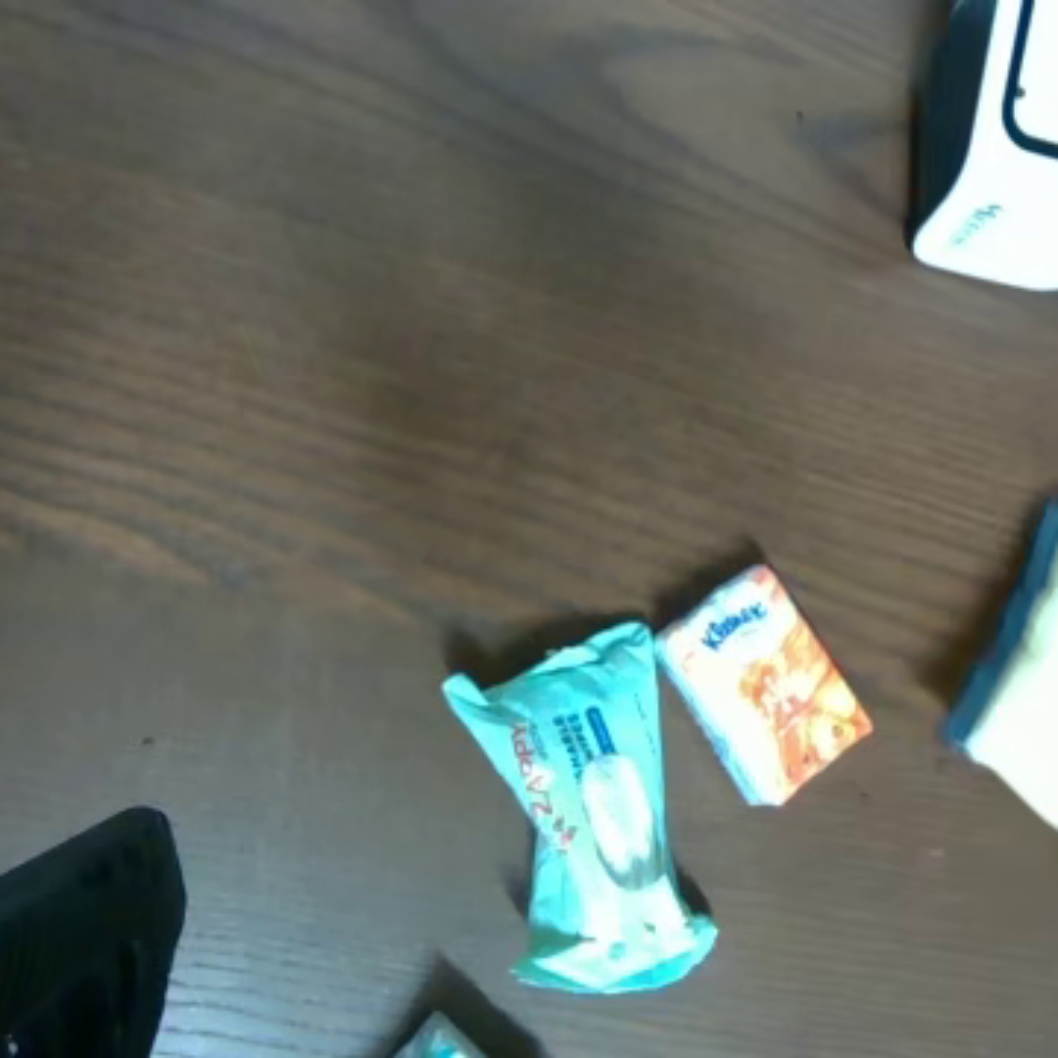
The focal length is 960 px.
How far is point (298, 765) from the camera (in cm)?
32.4
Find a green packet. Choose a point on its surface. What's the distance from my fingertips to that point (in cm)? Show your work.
Where the fingertips would meet: at (618, 868), depth ≈ 9.5 cm
Green packet: at (565, 724), depth ≈ 31.5 cm
Ahead = object depth - fingertip depth = 31.5 - 9.5 = 22.0 cm
Right of the fingertips ≈ -2.0 cm
Down from the fingertips ≈ 3.0 cm
Distance = √(ahead² + right² + down²) = √(22.0² + (-2.0)² + 3.0²) = 22.3 cm
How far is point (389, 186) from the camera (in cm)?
37.2
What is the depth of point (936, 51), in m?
0.459
